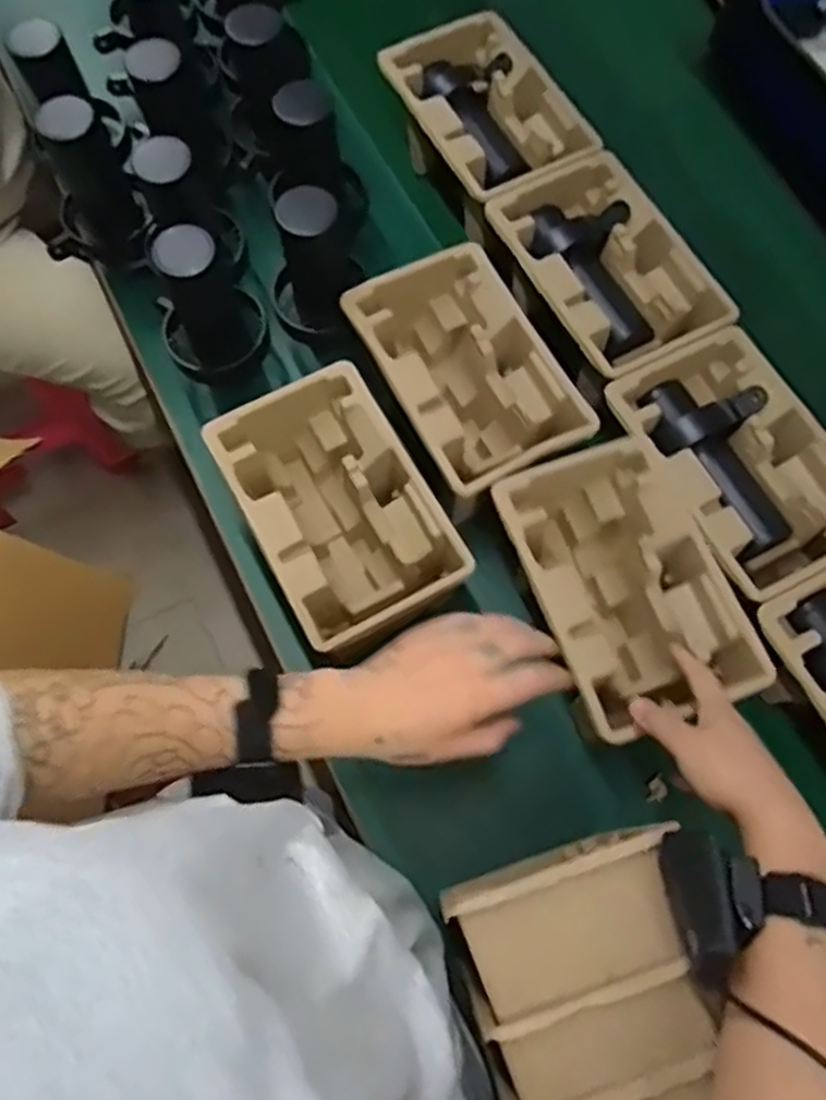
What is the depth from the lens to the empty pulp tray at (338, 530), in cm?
68.7
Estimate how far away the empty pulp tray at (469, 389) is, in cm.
71.5
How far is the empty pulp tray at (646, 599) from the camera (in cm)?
64.7
